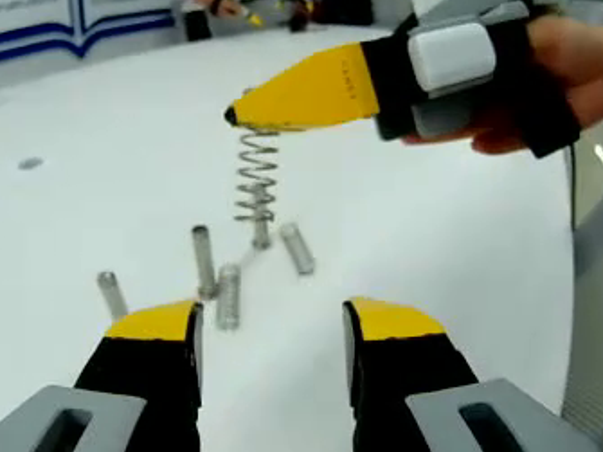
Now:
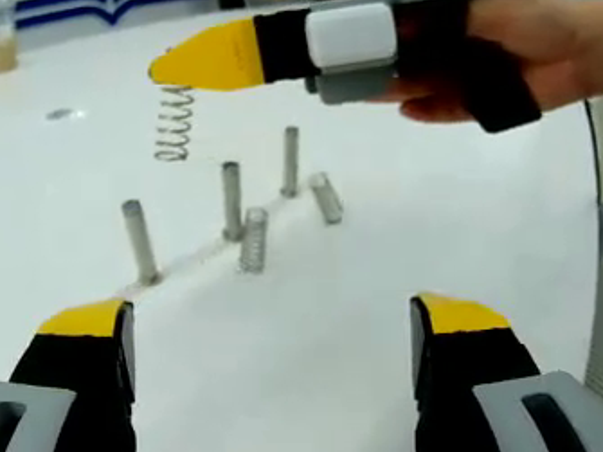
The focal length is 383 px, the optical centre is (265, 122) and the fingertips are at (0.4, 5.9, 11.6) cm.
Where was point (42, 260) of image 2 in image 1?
[25, 322]
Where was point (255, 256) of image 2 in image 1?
[230, 312]
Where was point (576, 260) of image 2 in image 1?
[552, 292]
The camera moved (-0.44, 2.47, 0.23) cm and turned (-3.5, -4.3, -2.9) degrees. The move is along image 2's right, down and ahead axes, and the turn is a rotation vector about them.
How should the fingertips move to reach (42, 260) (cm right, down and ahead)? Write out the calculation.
In image 1: (25, 322)
Lens distortion: too large to triangulate
Depth ≈ 22.5 cm
Right of the camera ≈ -15.8 cm
Down from the camera ≈ 9.7 cm
From the fingertips = (right, down, depth) - fingertips = (-15.8, 9.7, 22.5) - (0.4, 5.9, 11.6) = (-16.2, 3.8, 10.9) cm
Between the fingers? no
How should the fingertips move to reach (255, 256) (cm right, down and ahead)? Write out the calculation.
In image 1: (230, 312)
Lens distortion: too large to triangulate
Depth ≈ 23.7 cm
Right of the camera ≈ -0.6 cm
Down from the camera ≈ 8.6 cm
From the fingertips = (right, down, depth) - fingertips = (-0.6, 8.6, 23.7) - (0.4, 5.9, 11.6) = (-1.0, 2.7, 12.1) cm
Between the fingers? no
